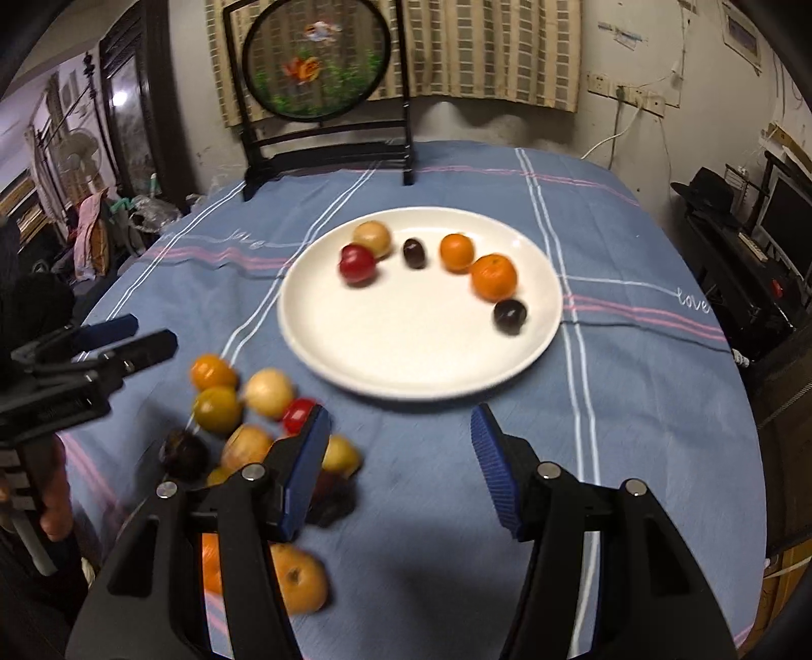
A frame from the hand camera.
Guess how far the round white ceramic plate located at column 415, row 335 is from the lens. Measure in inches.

~10.4 in

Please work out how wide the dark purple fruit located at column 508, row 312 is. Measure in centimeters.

~2.8 cm

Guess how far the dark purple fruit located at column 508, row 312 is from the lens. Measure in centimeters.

~24.4 cm

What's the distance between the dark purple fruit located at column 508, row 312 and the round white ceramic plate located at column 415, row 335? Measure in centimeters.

~8.0 cm

